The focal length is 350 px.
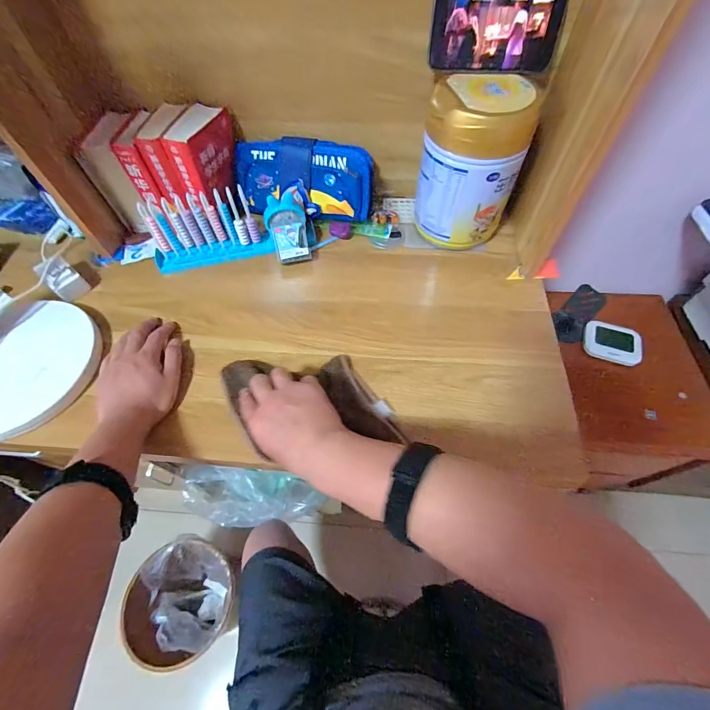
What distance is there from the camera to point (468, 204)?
466 mm

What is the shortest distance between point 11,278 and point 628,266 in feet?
4.85

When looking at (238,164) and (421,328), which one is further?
(238,164)

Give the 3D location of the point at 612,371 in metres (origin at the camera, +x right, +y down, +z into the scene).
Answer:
(0.541, 0.034, 0.735)

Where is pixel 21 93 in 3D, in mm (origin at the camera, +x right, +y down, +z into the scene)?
(-386, -303, 405)

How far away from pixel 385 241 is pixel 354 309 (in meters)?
0.15

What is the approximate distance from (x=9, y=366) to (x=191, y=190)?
0.34 m

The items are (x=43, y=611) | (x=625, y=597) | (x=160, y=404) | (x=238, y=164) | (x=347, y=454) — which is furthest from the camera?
(x=238, y=164)

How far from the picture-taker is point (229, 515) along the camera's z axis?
726 mm

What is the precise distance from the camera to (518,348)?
437mm

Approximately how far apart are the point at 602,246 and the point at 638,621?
4.082 ft

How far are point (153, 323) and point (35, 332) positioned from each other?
0.568 feet

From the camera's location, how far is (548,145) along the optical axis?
17.92 inches

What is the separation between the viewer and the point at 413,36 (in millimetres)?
539

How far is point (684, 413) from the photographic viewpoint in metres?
0.67

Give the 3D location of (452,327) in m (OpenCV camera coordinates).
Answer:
(0.130, -0.037, 0.466)

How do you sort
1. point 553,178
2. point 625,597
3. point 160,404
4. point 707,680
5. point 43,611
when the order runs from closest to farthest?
1. point 707,680
2. point 625,597
3. point 43,611
4. point 160,404
5. point 553,178

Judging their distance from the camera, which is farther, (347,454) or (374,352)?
(374,352)

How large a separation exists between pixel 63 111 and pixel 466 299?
1.890 feet

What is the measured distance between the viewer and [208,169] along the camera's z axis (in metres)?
0.49

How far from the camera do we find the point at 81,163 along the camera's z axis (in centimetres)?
47.4

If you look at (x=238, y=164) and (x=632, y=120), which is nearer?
(x=238, y=164)

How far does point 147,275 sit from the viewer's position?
1.760 feet
